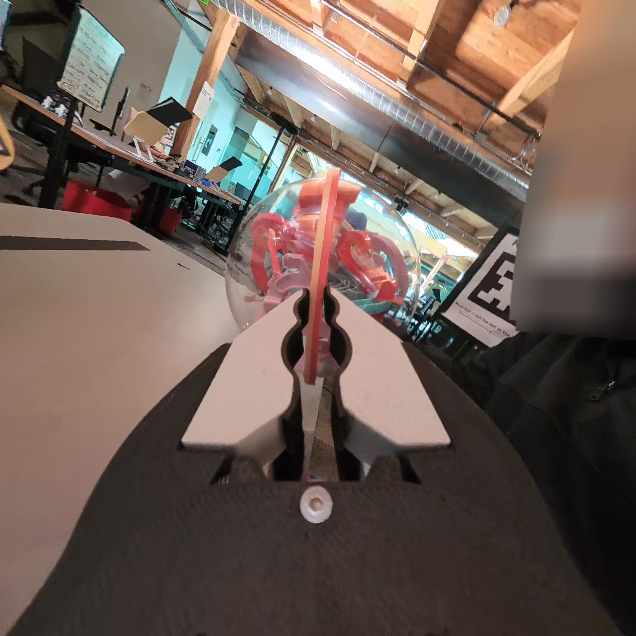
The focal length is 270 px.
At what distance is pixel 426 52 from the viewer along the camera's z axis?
3.321 m

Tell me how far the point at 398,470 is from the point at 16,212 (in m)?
0.826

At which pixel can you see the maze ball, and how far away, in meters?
(323, 254), 0.138 meters

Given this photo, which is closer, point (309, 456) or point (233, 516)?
point (233, 516)

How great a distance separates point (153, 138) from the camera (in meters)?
2.373

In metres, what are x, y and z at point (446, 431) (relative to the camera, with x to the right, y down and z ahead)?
(0.032, 0.028, 0.066)

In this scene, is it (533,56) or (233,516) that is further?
(533,56)

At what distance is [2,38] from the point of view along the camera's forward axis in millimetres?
1904

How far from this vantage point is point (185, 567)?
0.137 feet

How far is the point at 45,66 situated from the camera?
2132mm

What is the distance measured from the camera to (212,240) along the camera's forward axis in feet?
14.040

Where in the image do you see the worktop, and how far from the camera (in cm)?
(85, 310), 39.9 cm

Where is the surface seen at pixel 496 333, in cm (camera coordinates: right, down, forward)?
(46.4, 4.1, 69.8)

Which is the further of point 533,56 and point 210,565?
point 533,56

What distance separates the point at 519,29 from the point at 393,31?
4.898ft

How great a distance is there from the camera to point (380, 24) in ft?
10.943

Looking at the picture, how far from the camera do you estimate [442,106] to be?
3.603 m

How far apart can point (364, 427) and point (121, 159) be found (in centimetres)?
280.2

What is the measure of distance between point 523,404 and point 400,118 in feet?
13.570
